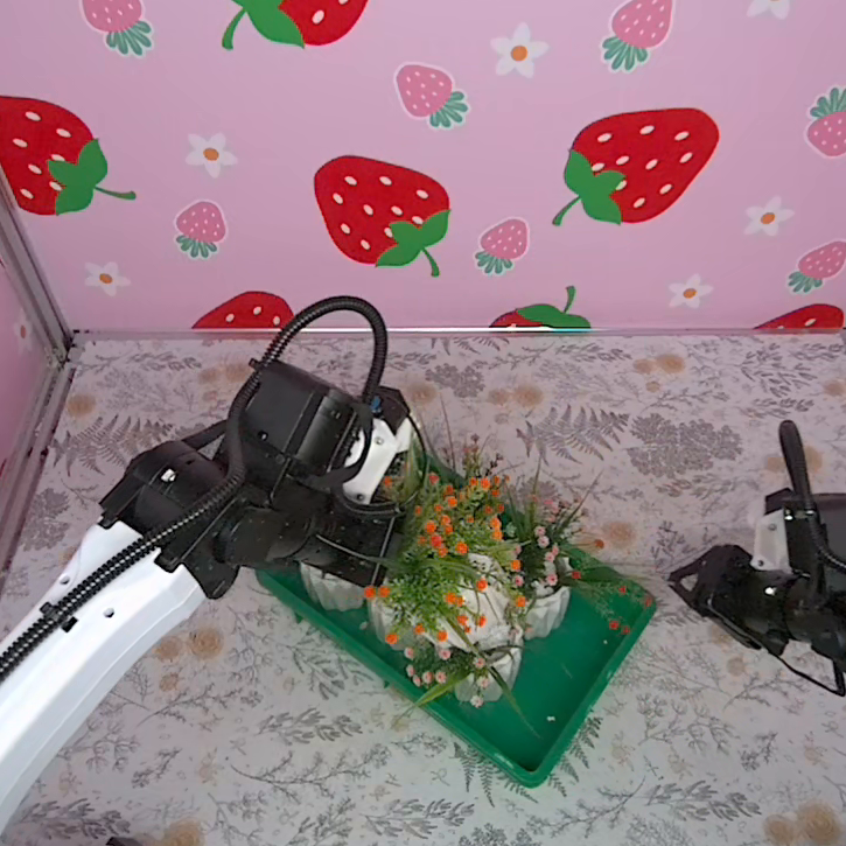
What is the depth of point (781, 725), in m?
0.887
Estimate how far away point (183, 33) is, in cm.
93.7
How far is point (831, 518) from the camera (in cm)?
67.4
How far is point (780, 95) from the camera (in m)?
1.004
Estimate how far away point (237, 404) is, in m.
0.544
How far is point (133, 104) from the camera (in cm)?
99.3
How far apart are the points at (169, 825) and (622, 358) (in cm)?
81.4
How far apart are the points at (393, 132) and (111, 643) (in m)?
0.752
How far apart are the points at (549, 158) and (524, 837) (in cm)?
76.8
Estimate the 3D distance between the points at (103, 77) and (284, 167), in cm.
22.7
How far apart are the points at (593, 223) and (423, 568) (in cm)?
66.1
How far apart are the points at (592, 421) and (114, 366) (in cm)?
67.1
